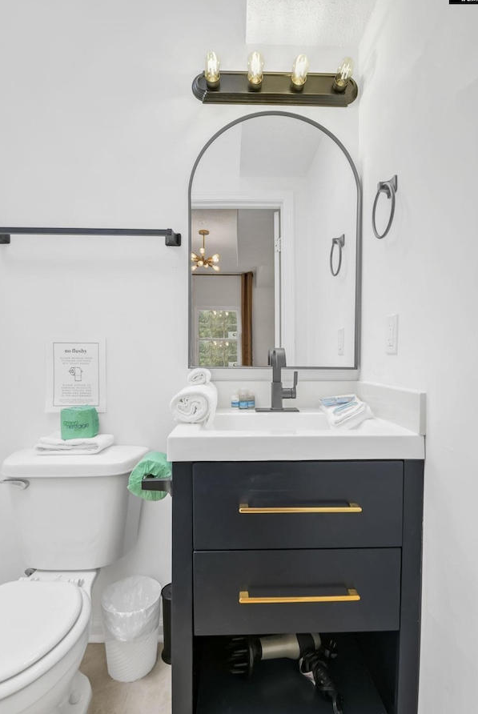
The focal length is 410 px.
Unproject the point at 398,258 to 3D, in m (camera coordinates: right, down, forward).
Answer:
(0.47, -0.29, 1.22)

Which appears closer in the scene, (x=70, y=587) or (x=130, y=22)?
(x=70, y=587)

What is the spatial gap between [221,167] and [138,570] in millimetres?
1581

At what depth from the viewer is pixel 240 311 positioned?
1.54m

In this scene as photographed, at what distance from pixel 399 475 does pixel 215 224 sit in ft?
3.52

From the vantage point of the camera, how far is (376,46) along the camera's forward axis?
1.41 metres

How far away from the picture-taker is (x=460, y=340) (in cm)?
87

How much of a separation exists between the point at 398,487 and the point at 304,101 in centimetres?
140

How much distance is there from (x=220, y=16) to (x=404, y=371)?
147 cm

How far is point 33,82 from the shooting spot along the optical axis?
155cm

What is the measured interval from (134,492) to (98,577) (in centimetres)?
60

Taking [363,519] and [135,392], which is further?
[135,392]

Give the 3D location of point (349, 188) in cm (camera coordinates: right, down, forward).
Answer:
(42, -64, 157)

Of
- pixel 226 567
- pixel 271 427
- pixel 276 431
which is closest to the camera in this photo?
pixel 226 567

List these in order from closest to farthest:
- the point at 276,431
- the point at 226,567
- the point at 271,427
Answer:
the point at 226,567
the point at 276,431
the point at 271,427

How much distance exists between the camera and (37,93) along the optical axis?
1.55 meters

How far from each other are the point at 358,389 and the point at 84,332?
1.06 m

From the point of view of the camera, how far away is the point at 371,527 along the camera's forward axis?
1.01 metres

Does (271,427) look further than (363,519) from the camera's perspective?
Yes

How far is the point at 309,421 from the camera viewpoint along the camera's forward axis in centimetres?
143

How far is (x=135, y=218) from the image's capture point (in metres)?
1.56

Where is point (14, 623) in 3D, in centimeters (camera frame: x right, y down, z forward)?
(-55, 65, 100)

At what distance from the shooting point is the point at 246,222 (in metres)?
1.56
